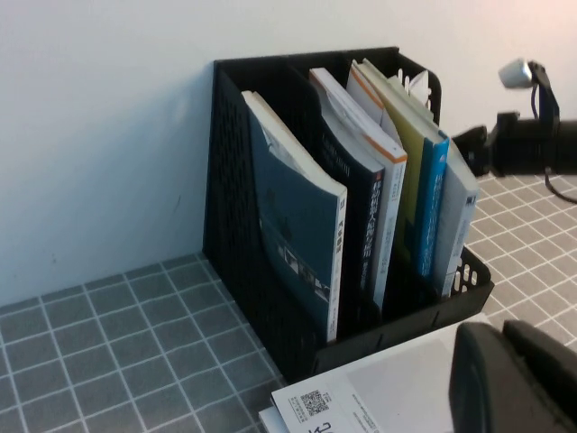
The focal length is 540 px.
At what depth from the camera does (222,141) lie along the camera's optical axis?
632 millimetres

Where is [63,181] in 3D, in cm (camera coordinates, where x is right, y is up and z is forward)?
(-25.3, 4.9, 62.5)

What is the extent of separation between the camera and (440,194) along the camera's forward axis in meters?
0.556

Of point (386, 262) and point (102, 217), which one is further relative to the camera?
point (102, 217)

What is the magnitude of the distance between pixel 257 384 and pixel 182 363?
0.300 ft

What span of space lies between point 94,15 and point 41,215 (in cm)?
24.0

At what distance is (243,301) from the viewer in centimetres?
67.9

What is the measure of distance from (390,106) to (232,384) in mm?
354

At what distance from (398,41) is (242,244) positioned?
1.147 feet

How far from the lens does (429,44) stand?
76.3 centimetres

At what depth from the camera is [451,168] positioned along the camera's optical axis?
534mm

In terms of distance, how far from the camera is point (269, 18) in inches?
24.47

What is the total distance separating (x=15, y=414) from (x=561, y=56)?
0.958 metres

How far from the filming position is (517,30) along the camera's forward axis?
0.837m

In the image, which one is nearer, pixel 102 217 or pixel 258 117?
pixel 258 117

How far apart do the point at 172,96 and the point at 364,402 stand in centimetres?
39.2

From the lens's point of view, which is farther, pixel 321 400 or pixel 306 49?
pixel 306 49

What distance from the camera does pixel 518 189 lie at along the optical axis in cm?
96.9

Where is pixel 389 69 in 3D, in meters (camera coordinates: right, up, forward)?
(0.139, 0.205, 0.725)

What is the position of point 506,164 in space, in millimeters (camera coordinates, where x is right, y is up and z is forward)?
(220, 60, 546)

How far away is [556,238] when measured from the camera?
2.834 ft

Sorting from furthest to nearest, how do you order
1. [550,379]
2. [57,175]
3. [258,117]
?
[57,175]
[258,117]
[550,379]

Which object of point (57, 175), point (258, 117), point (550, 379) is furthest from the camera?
point (57, 175)
